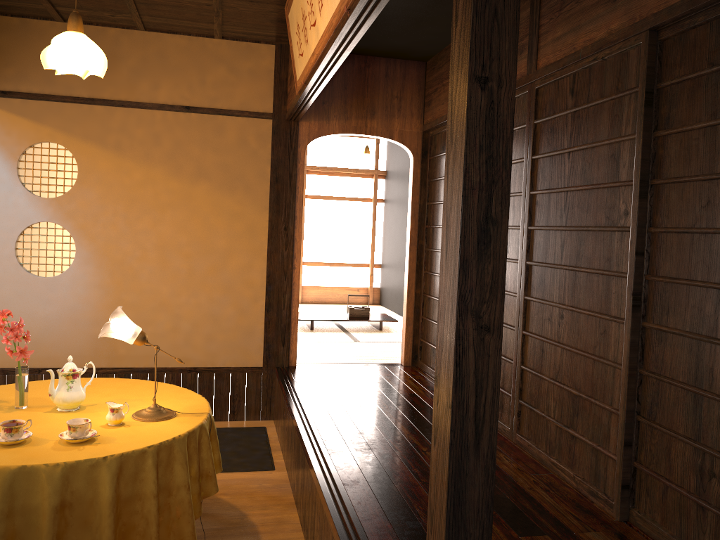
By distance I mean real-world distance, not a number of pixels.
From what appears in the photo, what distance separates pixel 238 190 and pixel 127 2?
5.07 ft

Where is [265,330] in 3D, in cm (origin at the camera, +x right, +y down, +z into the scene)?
(-77, 63, 505)

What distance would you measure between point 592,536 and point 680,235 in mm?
1210

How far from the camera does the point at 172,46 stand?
4813 millimetres

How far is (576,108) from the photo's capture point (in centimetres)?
298

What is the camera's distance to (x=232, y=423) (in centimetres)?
497

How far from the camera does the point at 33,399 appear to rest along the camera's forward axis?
3032 mm

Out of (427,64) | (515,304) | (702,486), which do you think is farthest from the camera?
(427,64)

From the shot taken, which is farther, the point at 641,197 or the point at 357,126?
the point at 357,126

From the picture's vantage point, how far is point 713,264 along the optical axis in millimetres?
2201

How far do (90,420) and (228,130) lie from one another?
2.91m

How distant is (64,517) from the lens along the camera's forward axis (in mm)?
2276

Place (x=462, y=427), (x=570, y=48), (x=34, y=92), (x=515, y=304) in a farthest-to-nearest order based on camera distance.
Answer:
(x=34, y=92) → (x=515, y=304) → (x=570, y=48) → (x=462, y=427)

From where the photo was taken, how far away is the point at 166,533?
2.57 m

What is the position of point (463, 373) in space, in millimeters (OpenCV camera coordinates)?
(210, 248, 1271)

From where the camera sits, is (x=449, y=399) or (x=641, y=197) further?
(x=641, y=197)

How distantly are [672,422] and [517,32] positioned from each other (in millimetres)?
1782

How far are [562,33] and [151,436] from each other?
2.70m

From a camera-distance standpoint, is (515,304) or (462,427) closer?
(462,427)

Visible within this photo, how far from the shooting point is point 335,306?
9.24 m

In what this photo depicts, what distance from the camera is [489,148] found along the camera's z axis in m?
1.26

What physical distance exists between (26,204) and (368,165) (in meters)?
10.2

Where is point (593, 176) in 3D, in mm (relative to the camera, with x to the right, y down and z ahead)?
(1071, -347, 2856)
